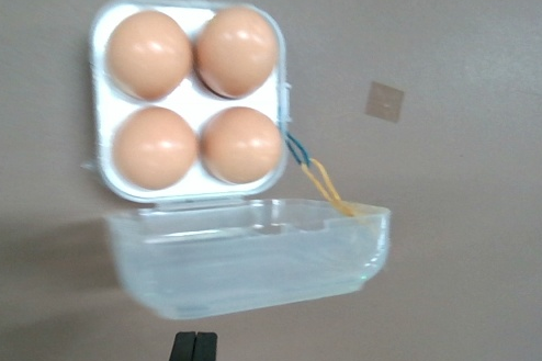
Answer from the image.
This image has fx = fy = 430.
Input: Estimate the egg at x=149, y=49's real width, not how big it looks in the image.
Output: I'd say 3.9cm.
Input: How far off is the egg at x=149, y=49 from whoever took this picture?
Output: The depth is 18.7cm.
